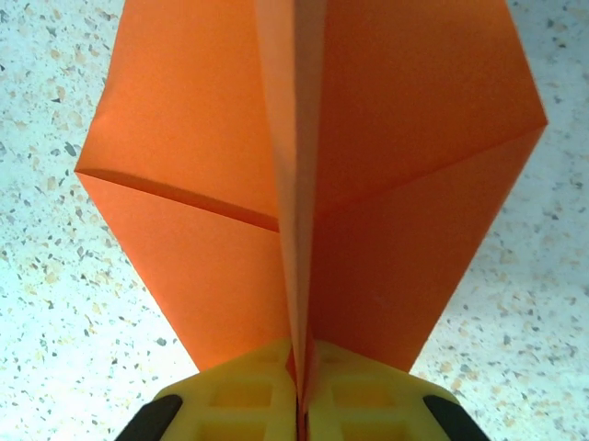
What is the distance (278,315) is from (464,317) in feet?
0.203

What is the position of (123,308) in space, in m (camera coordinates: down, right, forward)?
(0.031, -0.063, 0.131)

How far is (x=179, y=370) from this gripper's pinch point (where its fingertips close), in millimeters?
64

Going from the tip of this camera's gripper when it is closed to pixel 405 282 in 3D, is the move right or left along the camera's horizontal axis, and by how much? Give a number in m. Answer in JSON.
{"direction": "right", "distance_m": 0.024}

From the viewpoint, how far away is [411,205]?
7.9cm

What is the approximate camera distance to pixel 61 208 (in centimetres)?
12.6

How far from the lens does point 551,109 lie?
0.096 meters

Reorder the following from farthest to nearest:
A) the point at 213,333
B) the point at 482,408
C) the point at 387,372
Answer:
the point at 482,408 > the point at 213,333 > the point at 387,372

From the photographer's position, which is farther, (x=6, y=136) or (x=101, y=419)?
(x=101, y=419)

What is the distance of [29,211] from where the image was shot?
128 millimetres

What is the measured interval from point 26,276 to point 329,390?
12.9cm

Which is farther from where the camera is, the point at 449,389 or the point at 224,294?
the point at 449,389

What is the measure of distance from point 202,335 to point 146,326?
0.166ft

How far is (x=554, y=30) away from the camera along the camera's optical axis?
0.301 feet

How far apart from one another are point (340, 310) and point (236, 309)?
0.026 meters

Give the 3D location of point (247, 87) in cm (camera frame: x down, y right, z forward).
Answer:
(-2.9, -1.0, 7.6)

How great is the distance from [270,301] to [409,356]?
37 mm

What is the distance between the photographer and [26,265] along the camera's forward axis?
134 mm

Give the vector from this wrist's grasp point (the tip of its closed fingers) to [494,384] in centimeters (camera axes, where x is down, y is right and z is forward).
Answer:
(1.7, 6.3, 2.3)

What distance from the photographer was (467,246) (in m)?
0.082

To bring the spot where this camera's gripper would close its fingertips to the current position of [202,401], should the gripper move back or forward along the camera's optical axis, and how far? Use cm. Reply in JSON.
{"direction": "back", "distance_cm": 3.2}

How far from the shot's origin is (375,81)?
7.4 cm

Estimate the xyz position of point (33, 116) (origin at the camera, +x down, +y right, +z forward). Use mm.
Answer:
(-36, -88, 120)

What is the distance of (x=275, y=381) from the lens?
0.222 ft

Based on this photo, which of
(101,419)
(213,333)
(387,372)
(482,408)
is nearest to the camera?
(387,372)

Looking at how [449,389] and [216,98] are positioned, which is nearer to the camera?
[216,98]
